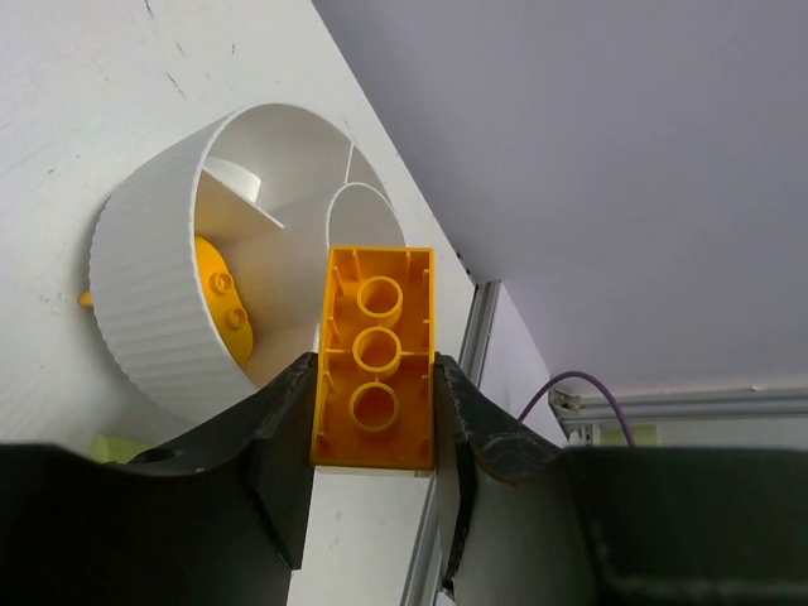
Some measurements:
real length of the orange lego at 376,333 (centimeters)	6.3
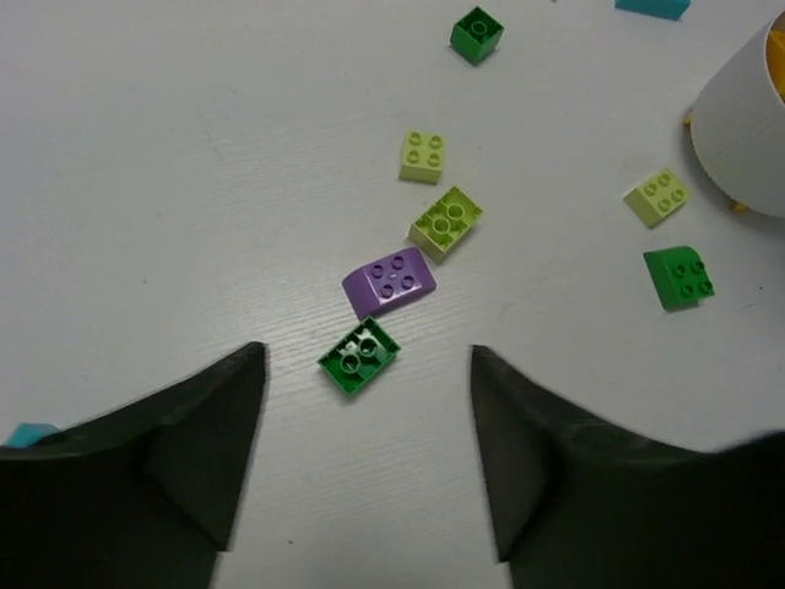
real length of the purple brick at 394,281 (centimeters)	6.1
